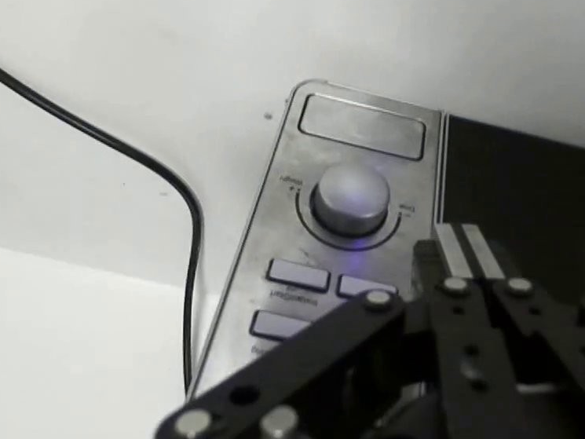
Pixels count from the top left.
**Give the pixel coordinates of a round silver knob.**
(352,196)

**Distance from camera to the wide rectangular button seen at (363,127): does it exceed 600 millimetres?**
no

